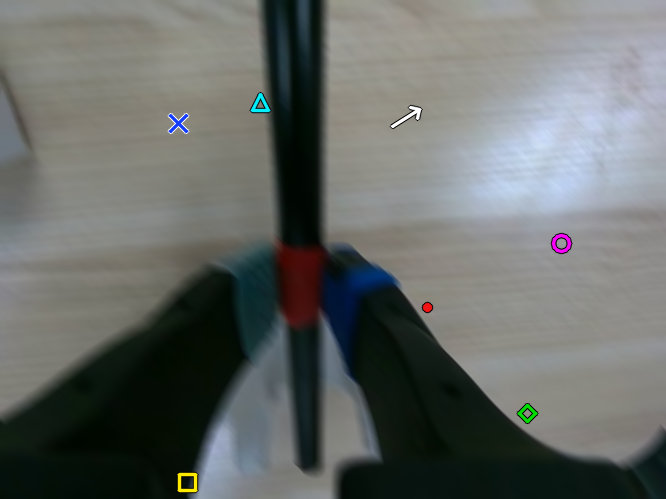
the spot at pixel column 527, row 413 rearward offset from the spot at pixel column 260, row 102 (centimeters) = 10.2
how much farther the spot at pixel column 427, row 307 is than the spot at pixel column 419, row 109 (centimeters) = 4.4
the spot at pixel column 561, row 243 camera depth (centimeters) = 20.2
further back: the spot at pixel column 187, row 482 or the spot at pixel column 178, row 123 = spot at pixel column 178, row 123
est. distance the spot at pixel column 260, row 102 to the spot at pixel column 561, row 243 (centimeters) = 15.8
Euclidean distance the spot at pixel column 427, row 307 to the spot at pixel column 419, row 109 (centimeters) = 9.7
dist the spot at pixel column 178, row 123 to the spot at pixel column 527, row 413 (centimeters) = 25.6
